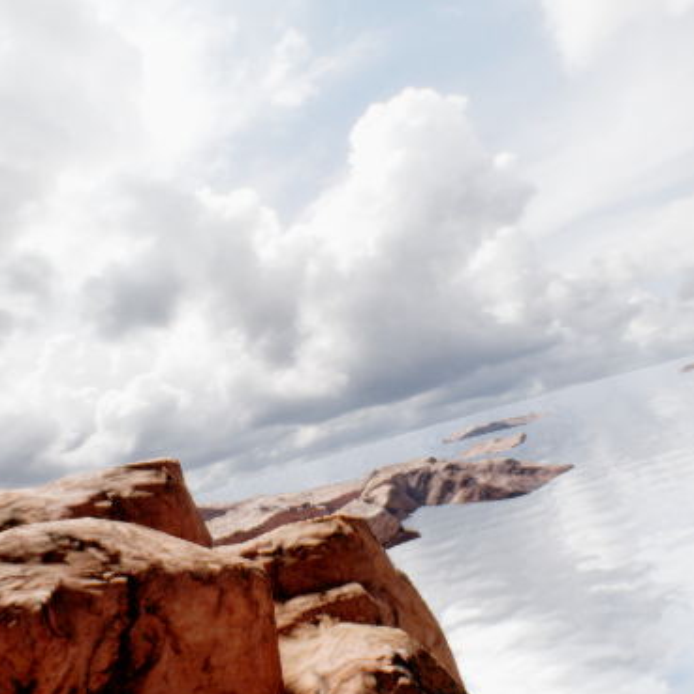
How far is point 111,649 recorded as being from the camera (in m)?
22.5

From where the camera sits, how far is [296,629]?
40.8 metres

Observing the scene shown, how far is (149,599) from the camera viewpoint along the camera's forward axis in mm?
25108

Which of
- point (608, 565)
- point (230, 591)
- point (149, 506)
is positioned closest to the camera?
point (230, 591)

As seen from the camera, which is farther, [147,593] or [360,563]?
[360,563]

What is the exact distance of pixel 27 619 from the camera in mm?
20229

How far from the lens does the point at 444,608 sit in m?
80.5

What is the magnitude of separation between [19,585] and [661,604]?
65.4 metres

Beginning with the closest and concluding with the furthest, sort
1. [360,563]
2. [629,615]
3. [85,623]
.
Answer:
[85,623], [360,563], [629,615]

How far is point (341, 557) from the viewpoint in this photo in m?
47.8

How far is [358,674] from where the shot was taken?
2856cm

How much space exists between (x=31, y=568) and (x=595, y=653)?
178 feet

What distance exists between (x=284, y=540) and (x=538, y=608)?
3927 cm

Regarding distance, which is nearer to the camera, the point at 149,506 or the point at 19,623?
the point at 19,623

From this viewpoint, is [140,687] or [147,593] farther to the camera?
[147,593]

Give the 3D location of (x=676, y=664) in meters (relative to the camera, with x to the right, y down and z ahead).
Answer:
(26.89, 27.03, 53.88)

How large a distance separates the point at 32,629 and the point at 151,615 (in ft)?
18.5

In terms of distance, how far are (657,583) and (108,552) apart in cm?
6656

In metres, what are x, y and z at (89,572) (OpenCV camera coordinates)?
(-11.11, 9.80, 24.16)

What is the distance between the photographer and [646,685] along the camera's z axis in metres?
51.7

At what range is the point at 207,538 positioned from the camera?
4076 centimetres

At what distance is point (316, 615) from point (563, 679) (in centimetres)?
2695

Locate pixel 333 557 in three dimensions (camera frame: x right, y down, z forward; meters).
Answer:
(-1.45, 17.05, 47.56)
